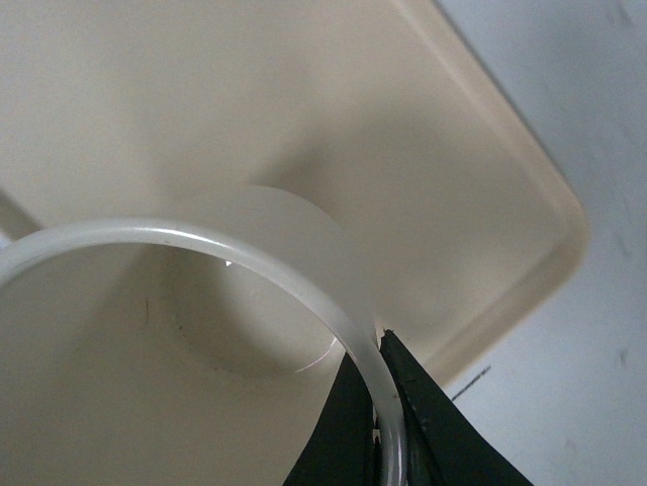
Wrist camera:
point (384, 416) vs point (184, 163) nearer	point (384, 416)
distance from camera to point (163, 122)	197 millimetres
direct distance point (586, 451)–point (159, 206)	273 millimetres
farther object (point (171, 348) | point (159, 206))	point (159, 206)
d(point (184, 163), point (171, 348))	92 millimetres
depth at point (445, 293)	215 millimetres
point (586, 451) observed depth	230 millimetres
